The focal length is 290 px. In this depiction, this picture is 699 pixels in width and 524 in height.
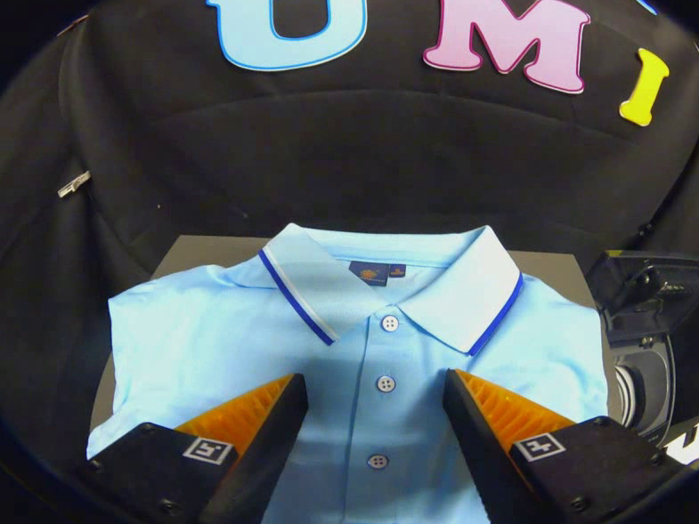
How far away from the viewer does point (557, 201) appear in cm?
62.2

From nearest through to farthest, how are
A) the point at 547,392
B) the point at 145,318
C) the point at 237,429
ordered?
the point at 237,429, the point at 547,392, the point at 145,318

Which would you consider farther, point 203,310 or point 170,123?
point 170,123

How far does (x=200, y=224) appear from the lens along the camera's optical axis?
2.530ft

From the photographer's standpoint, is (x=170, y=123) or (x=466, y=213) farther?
(x=466, y=213)

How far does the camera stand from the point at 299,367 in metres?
0.15

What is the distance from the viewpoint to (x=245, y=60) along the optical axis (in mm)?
400

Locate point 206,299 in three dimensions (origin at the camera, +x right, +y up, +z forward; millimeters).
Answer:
(-102, -30, 189)

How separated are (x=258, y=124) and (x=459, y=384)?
2.039 ft

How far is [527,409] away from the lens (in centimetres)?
8.6

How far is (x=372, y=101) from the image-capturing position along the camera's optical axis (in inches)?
19.17

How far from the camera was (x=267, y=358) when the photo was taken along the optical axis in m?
0.16

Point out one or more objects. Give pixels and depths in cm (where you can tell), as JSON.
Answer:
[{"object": "small dark washing machine", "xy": [646, 350]}, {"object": "grey tabletop", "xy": [192, 248], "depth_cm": 27.3}, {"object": "folded light-blue polo shirt", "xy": [219, 350], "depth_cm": 16.3}, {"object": "small metal clip", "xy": [74, 184]}]

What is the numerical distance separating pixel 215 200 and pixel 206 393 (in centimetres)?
67.6

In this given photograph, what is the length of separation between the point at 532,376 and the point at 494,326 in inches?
1.68

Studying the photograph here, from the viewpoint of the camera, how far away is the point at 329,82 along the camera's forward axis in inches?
17.87

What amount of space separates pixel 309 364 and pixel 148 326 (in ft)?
0.42

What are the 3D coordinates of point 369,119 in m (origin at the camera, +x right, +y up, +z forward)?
(0.035, 0.328, 0.520)
